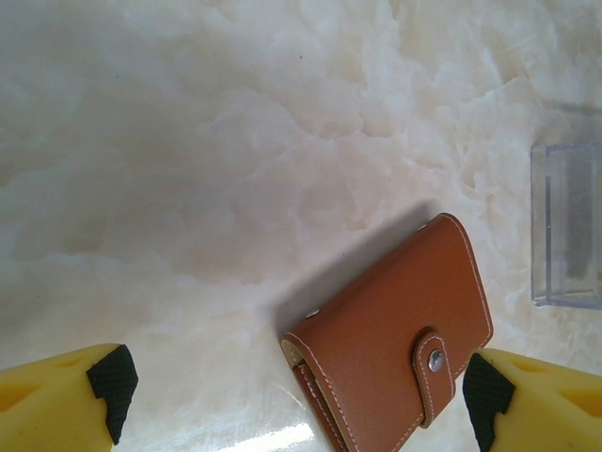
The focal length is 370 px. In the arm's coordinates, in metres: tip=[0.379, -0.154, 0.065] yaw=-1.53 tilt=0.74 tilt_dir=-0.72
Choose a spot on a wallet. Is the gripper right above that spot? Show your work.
Wallet: at (377, 358)
Spot straight below the gripper: (224, 328)
Offset right in the picture ~ 0.057 m
Offset up in the picture ~ -0.014 m
Picture right, in the arm's axes = (cos(yaw), sin(yaw)) = (cos(-1.53), sin(-1.53)) = (0.041, -0.999)
Picture up, in the arm's axes = (-sin(yaw), cos(yaw)) = (0.999, 0.041)
Move = offset right * picture right + offset up * picture up = 0.057 * (0.041, -0.999) + (-0.014) * (0.999, 0.041) = (-0.012, -0.058) m
New position = tip + move = (0.379, -0.154) + (-0.012, -0.058) = (0.367, -0.212) m
Distance to move = sqrt((-0.012)**2 + (-0.058)**2) = 0.059 m
Lined up (within 0.02 m)? 0.059 >= 0.02, so no
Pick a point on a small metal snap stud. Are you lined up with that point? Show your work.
Small metal snap stud: at (435, 360)
Spot straight below the gripper: (224, 328)
Offset right in the picture ~ 0.089 m
Offset up in the picture ~ -0.019 m
Picture right, in the arm's axes = (cos(yaw), sin(yaw)) = (cos(-1.53), sin(-1.53)) = (0.041, -0.999)
Picture up, in the arm's axes = (-sin(yaw), cos(yaw)) = (0.999, 0.041)
Move = offset right * picture right + offset up * picture up = 0.089 * (0.041, -0.999) + (-0.019) * (0.999, 0.041) = (-0.015, -0.090) m
New position = tip + move = (0.379, -0.154) + (-0.015, -0.090) = (0.364, -0.244) m
Distance to move = sqrt((-0.015)**2 + (-0.090)**2) = 0.091 m
Lined up (within 0.02 m)? 0.091 >= 0.02, so no
